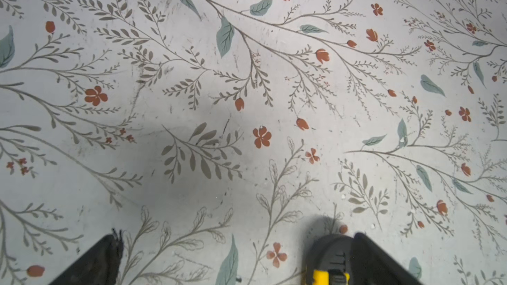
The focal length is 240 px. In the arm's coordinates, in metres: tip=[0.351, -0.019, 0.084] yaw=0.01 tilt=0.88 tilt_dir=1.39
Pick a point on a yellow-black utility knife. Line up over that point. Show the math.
Yellow-black utility knife: at (329, 280)
Where the gripper would land: (208, 236)
Gap right in the image: about 0.077 m
Gap up in the image: about -0.025 m
Image right, in the arm's axes = (cos(yaw), sin(yaw)) = (cos(0.01), sin(0.01)) = (1.000, 0.010)
Image up, in the arm's axes = (-sin(yaw), cos(yaw)) = (-0.010, 1.000)
Move = gap right * image right + gap up * image up = 0.077 * (1.000, 0.010) + (-0.025) * (-0.010, 1.000) = (0.077, -0.024) m
Target = tip + move = (0.351, -0.019) + (0.077, -0.024) = (0.428, -0.043) m
Length of the move = sqrt(0.077^2 + (-0.024)^2) = 0.081 m
Lined up already (within 0.02 m)? 0.081 >= 0.02, so no
